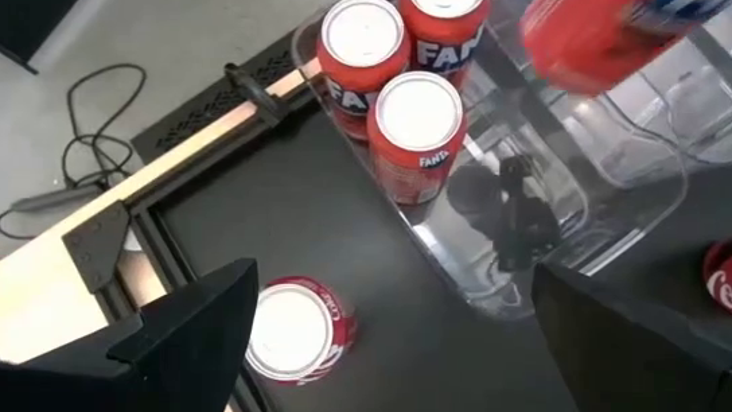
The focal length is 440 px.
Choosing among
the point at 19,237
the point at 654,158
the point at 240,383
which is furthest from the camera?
the point at 19,237

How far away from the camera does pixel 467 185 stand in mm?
399

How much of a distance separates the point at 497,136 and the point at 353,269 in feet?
0.59

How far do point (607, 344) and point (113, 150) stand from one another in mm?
1535

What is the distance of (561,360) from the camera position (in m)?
0.10

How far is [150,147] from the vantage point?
0.72 meters

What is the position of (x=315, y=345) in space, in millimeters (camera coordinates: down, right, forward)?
(82, -30, 255)

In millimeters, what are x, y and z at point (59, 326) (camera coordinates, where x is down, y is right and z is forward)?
(109, -276, 382)

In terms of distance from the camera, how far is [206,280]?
9.0 centimetres

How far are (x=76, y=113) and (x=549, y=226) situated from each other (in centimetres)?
153.9

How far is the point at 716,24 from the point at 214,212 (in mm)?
509

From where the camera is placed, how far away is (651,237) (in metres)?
0.38

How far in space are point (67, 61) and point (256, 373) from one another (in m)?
1.55

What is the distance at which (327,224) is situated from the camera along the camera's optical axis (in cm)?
40.1

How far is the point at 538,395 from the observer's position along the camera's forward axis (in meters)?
0.36

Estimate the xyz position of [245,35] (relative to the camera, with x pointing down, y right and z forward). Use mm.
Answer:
(-556, -395, 1412)

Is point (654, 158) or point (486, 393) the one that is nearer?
point (654, 158)

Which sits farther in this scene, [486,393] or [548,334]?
[486,393]

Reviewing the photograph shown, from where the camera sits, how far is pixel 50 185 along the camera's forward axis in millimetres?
1344

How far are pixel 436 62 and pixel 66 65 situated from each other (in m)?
1.58

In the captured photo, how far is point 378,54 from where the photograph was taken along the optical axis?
0.29m

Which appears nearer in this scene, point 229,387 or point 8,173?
point 229,387

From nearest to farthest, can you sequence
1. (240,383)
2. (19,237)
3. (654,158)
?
(654,158)
(240,383)
(19,237)
